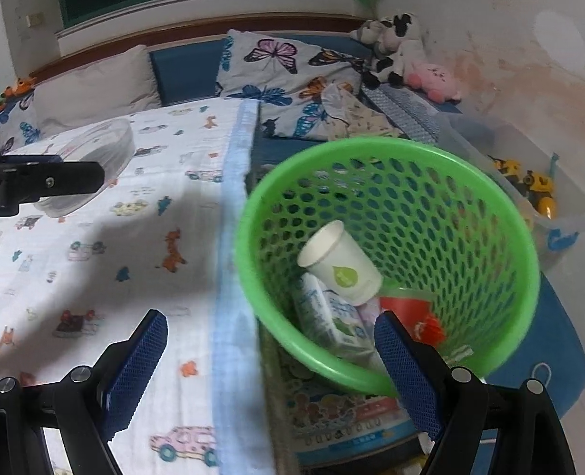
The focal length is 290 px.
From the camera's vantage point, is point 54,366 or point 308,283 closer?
point 54,366

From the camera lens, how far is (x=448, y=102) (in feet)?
2.952

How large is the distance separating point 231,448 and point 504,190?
0.591 m

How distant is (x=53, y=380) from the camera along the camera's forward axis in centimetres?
15.4

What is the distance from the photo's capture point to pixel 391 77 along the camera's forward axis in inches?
39.26

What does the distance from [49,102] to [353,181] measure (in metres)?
1.336

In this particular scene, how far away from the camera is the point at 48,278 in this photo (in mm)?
222

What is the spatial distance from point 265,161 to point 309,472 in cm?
85.5

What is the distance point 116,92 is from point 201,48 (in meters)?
0.400

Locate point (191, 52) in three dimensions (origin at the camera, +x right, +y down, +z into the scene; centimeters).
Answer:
(-41.4, -78.7, 100.9)

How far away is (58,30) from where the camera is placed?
116.3 centimetres

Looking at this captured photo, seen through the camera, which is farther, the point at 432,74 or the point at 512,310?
the point at 432,74

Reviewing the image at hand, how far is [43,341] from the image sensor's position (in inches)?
6.90

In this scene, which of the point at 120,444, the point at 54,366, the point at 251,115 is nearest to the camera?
the point at 120,444

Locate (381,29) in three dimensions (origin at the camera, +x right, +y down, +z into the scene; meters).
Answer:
(0.408, -0.904, 1.007)

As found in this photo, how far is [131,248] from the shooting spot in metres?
0.256

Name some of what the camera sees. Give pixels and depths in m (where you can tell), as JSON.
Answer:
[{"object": "cartoon-print sheet", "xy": [87, 259], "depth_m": 0.243}, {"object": "white paper cup", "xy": [339, 269], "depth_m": 0.303}, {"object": "small carton", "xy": [327, 320], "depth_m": 0.294}, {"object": "basket", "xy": [472, 193], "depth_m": 0.275}, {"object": "clear toy bin", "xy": [544, 199]}]

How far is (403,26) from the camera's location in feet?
2.893
